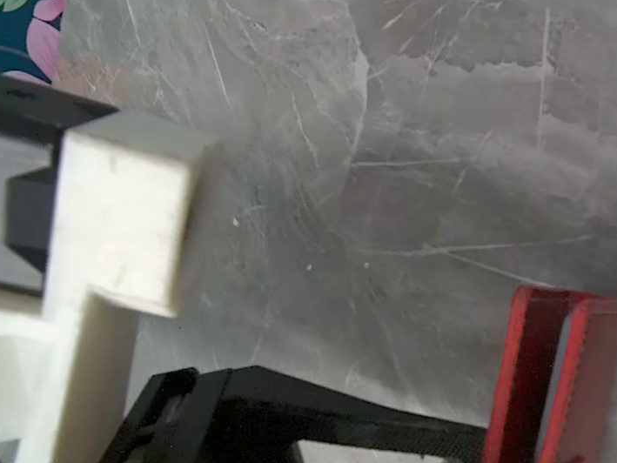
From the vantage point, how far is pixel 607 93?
0.20 meters

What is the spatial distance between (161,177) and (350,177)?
0.19 metres

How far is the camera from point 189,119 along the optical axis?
1.343ft

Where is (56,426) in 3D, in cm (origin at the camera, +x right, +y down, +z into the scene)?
(-4.4, 3.4, 11.7)

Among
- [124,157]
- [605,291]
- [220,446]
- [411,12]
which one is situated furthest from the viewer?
[411,12]

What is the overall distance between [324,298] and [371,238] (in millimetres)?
40

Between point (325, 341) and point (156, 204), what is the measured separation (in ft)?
0.62

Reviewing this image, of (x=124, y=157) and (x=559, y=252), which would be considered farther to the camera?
(x=559, y=252)

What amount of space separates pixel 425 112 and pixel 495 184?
5.0cm

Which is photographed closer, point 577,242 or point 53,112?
point 53,112

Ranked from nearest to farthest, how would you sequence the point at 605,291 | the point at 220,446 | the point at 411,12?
the point at 220,446
the point at 605,291
the point at 411,12

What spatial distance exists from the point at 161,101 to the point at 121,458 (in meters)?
0.32

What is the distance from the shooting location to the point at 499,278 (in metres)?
0.22

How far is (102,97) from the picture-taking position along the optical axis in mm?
509

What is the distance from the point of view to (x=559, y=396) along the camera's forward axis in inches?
5.38

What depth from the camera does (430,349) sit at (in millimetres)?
240

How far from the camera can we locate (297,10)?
0.34m

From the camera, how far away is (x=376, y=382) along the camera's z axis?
0.26 m

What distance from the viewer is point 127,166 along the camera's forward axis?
110 mm

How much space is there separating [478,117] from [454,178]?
0.98 inches

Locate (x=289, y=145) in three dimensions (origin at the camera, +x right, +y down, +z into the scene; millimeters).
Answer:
(-6, -42, 330)

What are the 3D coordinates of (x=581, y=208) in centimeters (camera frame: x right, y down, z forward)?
(9.8, -0.8, 19.6)

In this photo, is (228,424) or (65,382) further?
(228,424)
